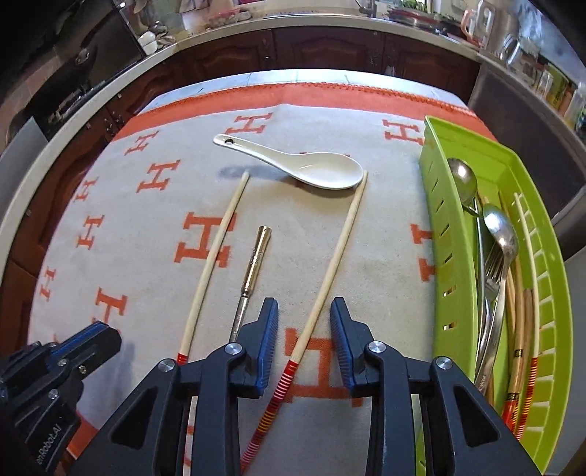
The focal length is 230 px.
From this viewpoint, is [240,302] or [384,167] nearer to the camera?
[240,302]

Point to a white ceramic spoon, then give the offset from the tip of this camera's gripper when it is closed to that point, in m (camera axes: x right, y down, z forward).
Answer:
(303,167), offset (-0.001, -0.104, 0.041)

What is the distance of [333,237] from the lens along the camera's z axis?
0.489ft

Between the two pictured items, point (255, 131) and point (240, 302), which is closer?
point (240, 302)

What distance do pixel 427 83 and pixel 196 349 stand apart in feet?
3.17

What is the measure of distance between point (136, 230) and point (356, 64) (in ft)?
2.65

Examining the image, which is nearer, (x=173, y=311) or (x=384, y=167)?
(x=173, y=311)

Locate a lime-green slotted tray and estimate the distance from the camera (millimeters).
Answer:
[450,256], 112 millimeters

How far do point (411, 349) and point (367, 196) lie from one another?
4.48 inches

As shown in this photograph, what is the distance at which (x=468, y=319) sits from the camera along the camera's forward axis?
0.08 metres

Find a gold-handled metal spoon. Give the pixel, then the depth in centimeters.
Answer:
(253,264), 13.8 centimeters

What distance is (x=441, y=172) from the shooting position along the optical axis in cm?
12.6

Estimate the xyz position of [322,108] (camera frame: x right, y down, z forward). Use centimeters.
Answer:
(2.3, -17.0, 22.9)

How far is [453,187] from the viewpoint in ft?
0.36

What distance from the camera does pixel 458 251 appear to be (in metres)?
0.10

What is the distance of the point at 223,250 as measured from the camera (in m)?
0.15

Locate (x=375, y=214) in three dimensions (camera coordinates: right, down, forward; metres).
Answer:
(0.053, -0.027, 0.157)

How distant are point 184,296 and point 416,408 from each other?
165 millimetres

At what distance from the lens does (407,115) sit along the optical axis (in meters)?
0.23

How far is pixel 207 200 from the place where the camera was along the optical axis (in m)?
0.17
